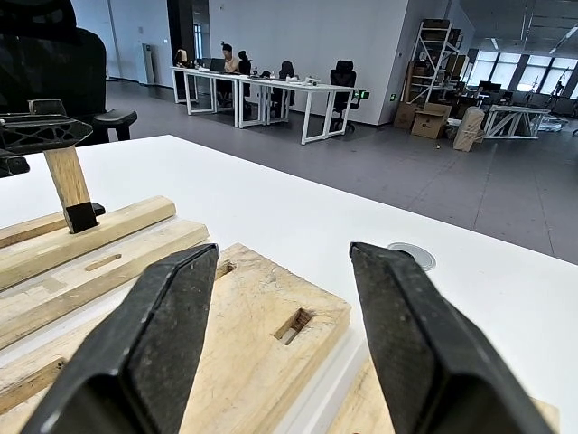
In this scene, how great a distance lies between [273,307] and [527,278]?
310 mm

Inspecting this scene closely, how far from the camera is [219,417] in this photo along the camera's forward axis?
0.482 feet

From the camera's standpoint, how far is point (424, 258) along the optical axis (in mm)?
338

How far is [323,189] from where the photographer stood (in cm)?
50.4

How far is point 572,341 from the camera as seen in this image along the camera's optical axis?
9.59 inches

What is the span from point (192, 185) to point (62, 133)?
23.5cm

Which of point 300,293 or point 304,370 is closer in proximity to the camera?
point 304,370

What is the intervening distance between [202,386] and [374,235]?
28.9cm

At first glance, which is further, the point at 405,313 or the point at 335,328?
the point at 335,328

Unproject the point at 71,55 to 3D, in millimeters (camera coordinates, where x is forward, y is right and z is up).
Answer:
(970, -765, 640)

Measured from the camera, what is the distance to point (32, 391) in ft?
0.523

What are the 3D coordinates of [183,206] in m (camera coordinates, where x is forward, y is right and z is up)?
(0.409, -0.152, 0.042)

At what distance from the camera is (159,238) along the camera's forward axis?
30.2 centimetres

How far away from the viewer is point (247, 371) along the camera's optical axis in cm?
17.0

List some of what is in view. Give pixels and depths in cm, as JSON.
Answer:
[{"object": "seat board", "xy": [272, 363], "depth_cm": 17.6}]

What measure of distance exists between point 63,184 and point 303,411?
0.292m

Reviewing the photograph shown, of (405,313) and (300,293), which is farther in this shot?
(300,293)

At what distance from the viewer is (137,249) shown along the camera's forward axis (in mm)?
285
